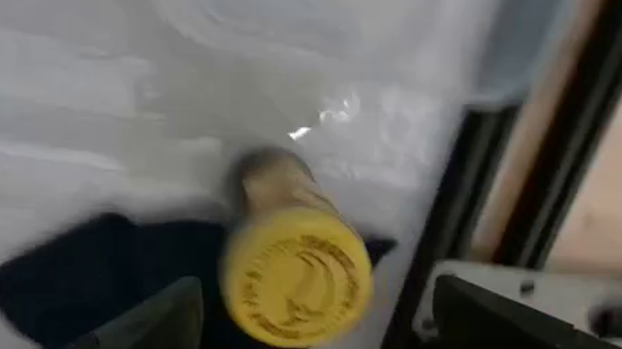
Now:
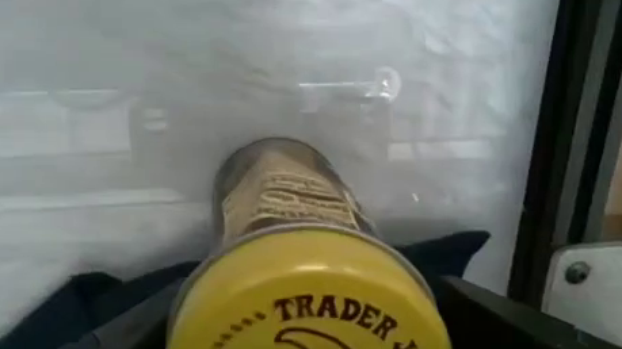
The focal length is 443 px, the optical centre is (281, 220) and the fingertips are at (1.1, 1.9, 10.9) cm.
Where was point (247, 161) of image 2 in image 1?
[267, 165]
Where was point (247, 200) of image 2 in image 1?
[275, 188]
